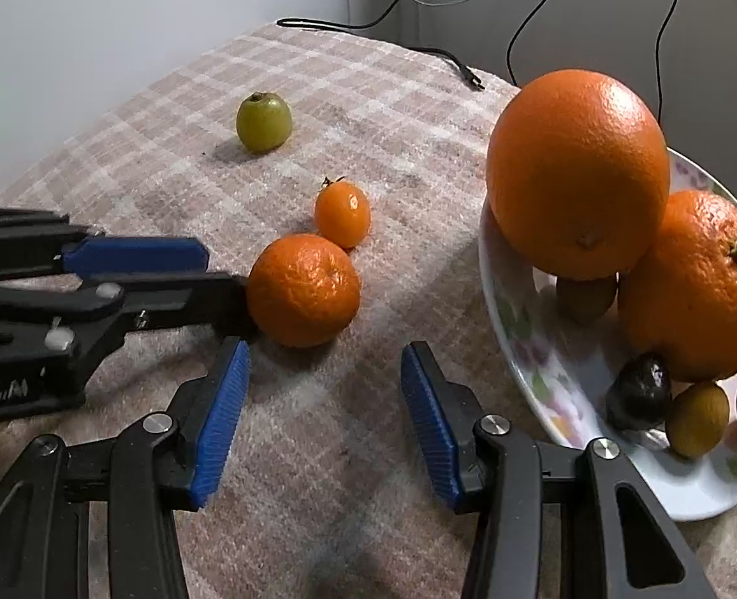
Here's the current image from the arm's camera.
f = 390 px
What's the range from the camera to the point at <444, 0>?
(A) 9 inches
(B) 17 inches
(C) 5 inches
(B)
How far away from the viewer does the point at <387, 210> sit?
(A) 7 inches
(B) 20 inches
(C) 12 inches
(A)
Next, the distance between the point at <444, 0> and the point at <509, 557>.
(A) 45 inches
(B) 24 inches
(B)
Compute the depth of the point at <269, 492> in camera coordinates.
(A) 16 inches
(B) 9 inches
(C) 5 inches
(C)
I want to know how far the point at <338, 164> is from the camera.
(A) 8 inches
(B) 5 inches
(A)
